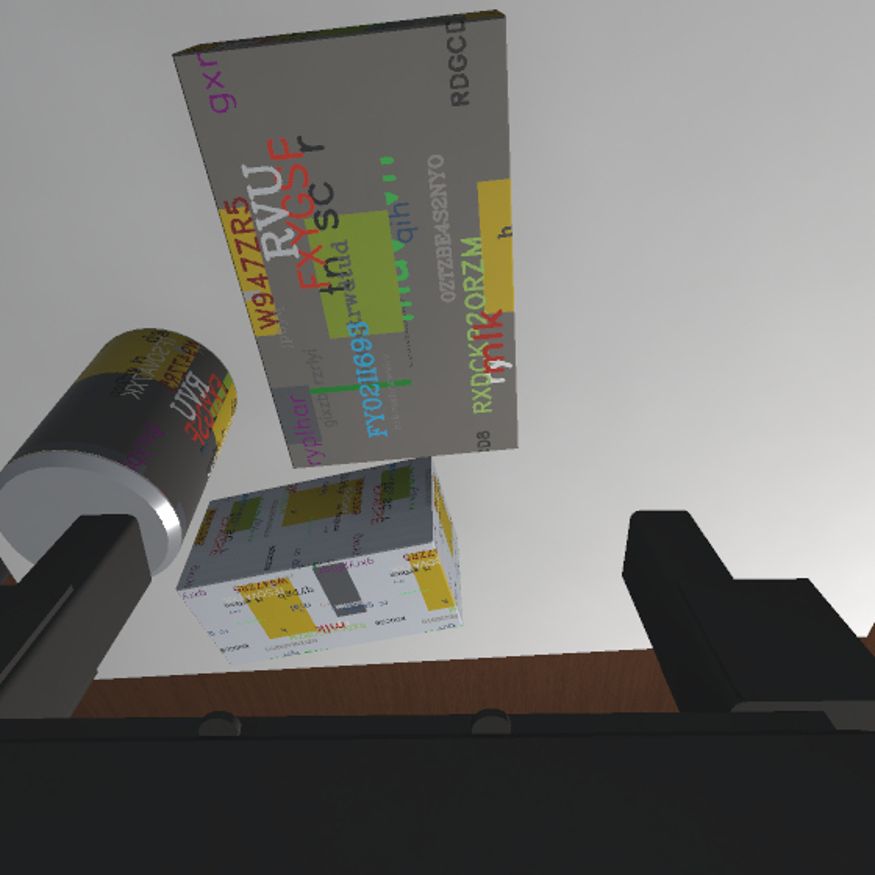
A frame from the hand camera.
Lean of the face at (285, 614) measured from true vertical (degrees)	90
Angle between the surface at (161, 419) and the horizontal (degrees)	90
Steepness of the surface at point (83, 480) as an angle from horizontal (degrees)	0
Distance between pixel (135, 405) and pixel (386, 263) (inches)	5
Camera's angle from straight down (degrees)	36
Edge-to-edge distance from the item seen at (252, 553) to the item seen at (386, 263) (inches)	1
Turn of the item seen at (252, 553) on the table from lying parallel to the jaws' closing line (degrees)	14
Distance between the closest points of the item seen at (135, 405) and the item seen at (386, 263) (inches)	1
